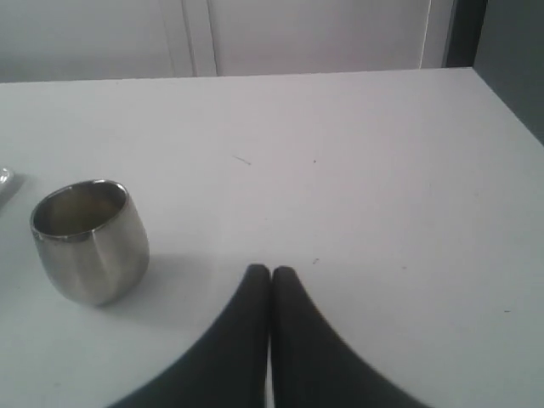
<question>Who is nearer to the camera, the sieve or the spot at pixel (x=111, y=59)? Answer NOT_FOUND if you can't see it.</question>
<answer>NOT_FOUND</answer>
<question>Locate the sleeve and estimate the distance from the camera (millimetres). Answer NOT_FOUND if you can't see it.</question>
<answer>NOT_FOUND</answer>
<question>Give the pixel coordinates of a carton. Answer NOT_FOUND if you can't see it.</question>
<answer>NOT_FOUND</answer>
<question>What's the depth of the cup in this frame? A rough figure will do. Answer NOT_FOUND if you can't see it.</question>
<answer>~287 millimeters</answer>
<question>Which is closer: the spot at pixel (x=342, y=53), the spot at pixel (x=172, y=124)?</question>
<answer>The spot at pixel (x=172, y=124)</answer>
